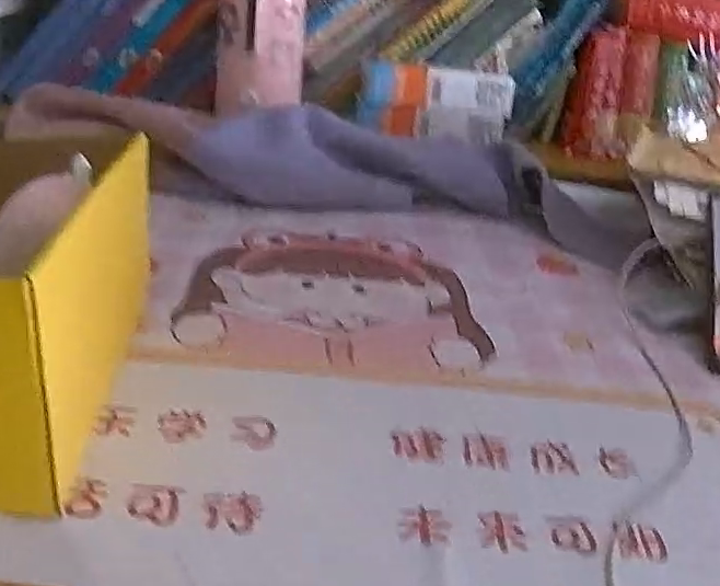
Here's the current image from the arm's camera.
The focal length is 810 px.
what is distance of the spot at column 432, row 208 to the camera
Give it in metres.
0.752
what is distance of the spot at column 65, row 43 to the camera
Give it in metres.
0.824
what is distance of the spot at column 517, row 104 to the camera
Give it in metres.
0.844
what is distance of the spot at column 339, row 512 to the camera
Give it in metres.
0.363
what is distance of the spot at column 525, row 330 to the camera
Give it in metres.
0.555
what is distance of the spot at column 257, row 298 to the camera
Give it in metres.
0.550
